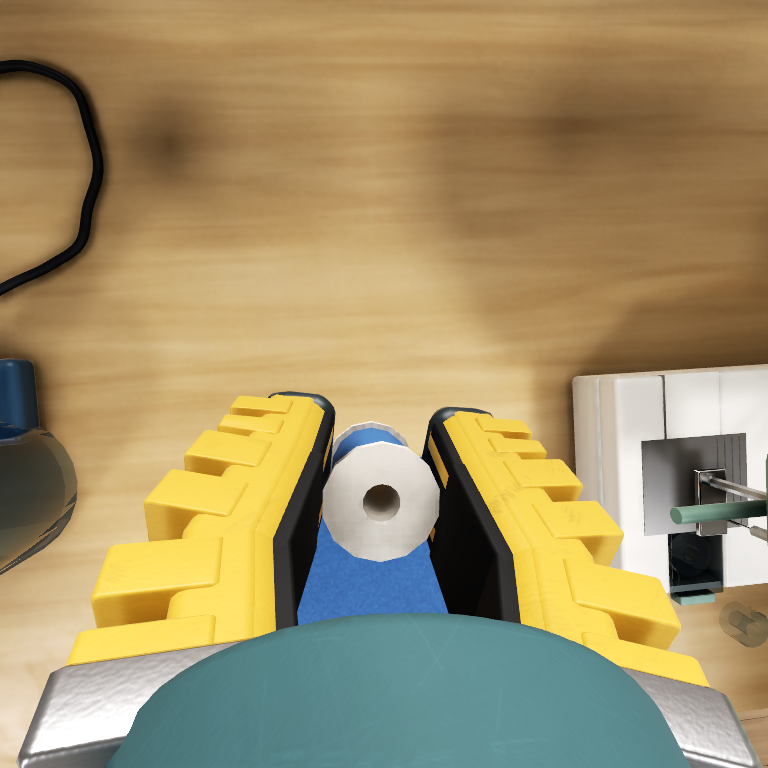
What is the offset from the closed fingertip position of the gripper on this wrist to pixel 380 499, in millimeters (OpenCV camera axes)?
(1, 8, 5)

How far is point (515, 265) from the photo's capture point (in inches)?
12.92

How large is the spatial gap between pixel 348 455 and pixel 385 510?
1.9 cm

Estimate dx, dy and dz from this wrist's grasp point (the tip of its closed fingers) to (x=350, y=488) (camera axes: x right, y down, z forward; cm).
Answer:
(-0.6, 0.1, -1.3)

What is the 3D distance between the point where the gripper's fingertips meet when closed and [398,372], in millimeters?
210

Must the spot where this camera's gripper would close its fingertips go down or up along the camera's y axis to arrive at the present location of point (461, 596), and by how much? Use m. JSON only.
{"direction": "down", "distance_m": 0.020}

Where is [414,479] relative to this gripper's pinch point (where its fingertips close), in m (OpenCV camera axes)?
(0.009, -0.001, -0.011)

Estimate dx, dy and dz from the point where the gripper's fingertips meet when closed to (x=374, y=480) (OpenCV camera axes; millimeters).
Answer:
(-1, -1, -12)

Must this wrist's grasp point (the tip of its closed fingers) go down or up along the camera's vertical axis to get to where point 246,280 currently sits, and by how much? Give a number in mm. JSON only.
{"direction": "up", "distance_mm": 95}

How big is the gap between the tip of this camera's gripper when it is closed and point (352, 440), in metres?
0.016

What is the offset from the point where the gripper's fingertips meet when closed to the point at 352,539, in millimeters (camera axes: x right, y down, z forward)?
(-6, 13, -12)

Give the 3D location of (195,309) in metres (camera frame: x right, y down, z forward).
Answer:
(-0.130, -0.052, 0.309)

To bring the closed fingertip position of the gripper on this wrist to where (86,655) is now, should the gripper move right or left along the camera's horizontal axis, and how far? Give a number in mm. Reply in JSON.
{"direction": "left", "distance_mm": 33}

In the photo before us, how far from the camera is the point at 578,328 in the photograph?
33.4 centimetres

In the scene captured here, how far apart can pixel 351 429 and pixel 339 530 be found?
4.3 cm

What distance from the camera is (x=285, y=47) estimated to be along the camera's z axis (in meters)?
0.308

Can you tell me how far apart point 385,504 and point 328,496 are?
19 mm

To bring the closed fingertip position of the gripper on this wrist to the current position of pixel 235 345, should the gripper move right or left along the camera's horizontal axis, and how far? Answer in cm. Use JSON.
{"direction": "left", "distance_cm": 10.2}

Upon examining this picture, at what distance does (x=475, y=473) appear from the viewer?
96mm

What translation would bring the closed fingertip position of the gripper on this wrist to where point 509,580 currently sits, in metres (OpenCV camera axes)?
(0.022, 0.009, -0.043)
